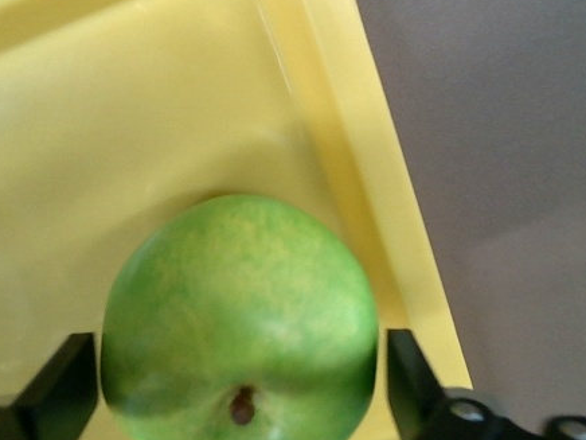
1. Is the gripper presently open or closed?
The gripper is open, with its two jaws spread apart.
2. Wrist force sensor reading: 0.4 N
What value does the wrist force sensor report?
The wrist force sensor reports a value of 0.4 N.
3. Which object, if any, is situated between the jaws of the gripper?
A green apple.
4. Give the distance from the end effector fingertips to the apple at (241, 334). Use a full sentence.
Distance from the claw tips to the apple at (241, 334) is estimated at 4.0 centimetres.
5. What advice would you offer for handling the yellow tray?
The tray should be kept level when moved so that its contents do not roll out.
